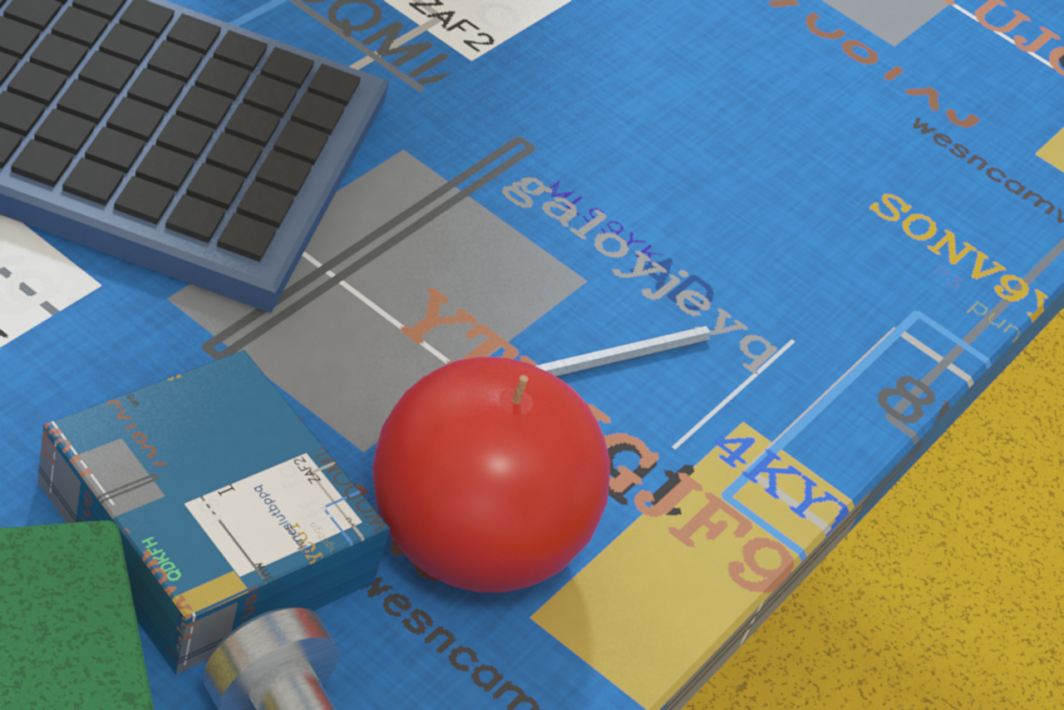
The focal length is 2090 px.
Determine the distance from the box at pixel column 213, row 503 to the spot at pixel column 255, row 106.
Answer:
Approx. 20.4 cm.
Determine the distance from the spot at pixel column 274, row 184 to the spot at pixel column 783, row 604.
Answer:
Approx. 113.9 cm.
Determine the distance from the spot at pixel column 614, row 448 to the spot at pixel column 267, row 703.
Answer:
Approx. 18.0 cm.
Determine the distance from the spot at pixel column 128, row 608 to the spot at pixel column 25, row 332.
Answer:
Approx. 14.8 cm.
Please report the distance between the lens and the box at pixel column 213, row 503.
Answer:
Approx. 62.3 cm.
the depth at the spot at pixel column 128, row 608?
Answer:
Approx. 57.8 cm.
